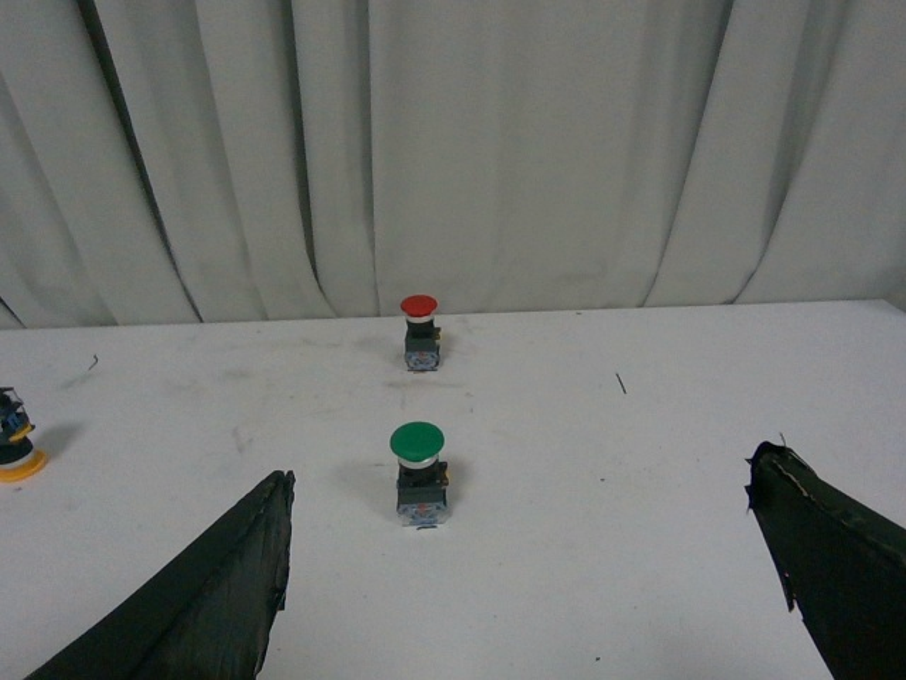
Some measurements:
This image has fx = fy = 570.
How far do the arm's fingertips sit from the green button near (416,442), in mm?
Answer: About 296 millimetres
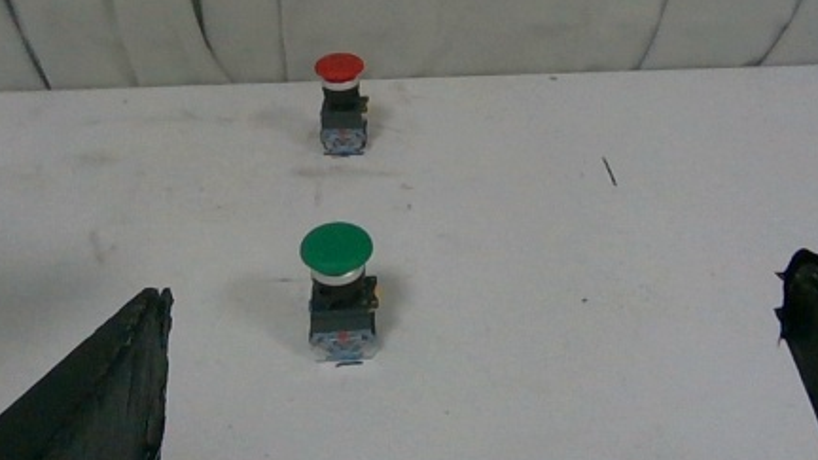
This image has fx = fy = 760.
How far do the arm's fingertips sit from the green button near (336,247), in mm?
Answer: About 299 millimetres
